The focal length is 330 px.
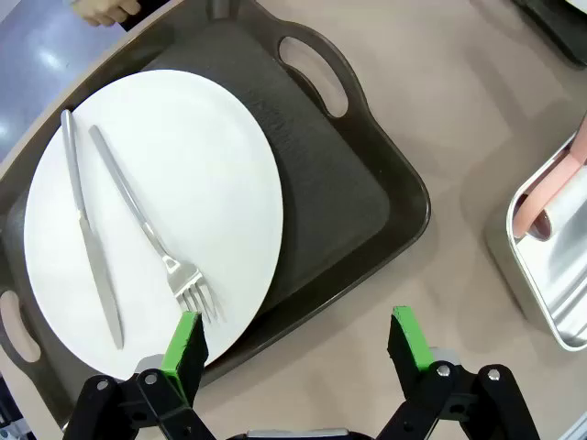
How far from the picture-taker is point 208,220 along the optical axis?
234mm

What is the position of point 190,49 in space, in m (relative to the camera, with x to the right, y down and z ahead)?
(-0.094, -0.162, 0.267)

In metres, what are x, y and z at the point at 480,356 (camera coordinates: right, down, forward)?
(0.145, 0.101, 0.215)

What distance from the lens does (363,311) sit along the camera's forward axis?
0.230m

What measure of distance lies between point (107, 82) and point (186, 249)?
0.611 feet

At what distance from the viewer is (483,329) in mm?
217

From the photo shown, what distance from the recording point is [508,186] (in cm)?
22.6

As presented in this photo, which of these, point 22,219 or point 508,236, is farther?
point 22,219

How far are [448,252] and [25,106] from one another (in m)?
2.025

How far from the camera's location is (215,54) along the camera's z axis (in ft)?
0.866

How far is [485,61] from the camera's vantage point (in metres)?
0.239

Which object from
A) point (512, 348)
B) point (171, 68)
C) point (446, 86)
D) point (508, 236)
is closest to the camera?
point (508, 236)

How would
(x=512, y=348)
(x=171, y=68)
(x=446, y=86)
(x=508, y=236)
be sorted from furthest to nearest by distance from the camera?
(x=171, y=68) > (x=446, y=86) > (x=512, y=348) > (x=508, y=236)

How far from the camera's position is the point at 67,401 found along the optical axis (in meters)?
0.245

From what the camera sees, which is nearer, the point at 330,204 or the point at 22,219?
the point at 330,204

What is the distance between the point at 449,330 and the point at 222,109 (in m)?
0.236

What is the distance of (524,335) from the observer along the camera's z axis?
211mm

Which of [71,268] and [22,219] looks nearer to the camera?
[71,268]

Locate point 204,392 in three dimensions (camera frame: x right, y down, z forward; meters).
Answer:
(-0.070, 0.133, 0.236)

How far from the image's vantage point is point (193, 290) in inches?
9.09

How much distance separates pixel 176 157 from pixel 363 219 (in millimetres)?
148

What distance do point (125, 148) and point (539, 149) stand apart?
35.4cm

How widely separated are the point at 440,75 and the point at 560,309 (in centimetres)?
22.0
